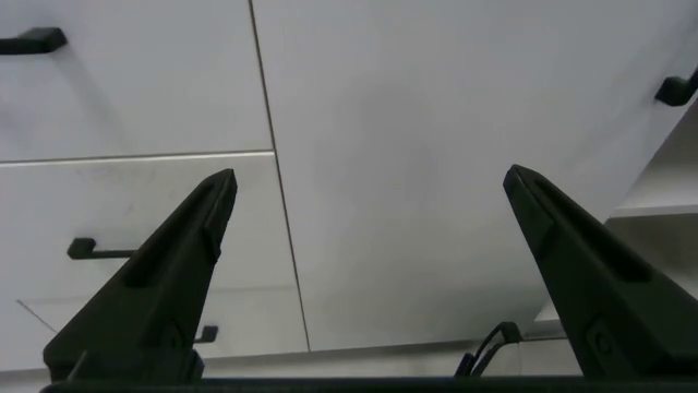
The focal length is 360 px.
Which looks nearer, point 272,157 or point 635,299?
point 635,299

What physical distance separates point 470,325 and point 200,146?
51.6 centimetres

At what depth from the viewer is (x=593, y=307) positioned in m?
0.084

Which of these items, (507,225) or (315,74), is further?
(507,225)

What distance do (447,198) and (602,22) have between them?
7.88 inches

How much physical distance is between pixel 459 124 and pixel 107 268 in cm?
43.5

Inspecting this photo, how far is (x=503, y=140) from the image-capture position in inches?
13.65

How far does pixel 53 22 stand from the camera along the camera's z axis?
25.3 cm

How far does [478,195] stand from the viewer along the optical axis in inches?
15.58

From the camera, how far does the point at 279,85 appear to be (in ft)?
0.958

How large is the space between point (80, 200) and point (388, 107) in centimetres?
32.1

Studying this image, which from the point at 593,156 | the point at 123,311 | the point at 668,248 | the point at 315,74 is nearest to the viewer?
the point at 123,311

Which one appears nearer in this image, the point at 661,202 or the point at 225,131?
the point at 225,131

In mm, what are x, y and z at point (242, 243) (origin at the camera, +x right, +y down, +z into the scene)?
(-124, 51, 421)

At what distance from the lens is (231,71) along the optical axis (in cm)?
28.2

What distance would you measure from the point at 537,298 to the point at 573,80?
0.375 m

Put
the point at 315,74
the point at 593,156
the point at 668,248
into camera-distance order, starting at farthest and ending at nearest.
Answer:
the point at 668,248, the point at 593,156, the point at 315,74

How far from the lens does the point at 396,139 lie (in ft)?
1.103

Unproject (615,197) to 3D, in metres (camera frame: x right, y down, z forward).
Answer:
(0.310, -0.003, 0.414)

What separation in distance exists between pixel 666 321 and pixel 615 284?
0.036 feet

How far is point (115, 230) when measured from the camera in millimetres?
392

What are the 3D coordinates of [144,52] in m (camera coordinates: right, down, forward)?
(-0.154, -0.111, 0.270)

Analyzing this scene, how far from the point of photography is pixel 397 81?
297mm
